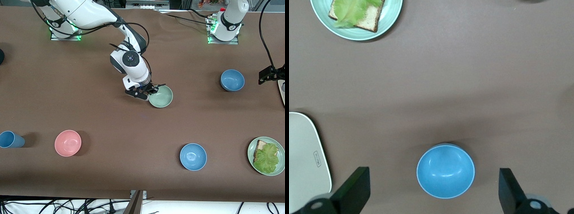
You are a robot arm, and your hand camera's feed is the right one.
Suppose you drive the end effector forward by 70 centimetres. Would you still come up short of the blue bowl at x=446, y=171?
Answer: no
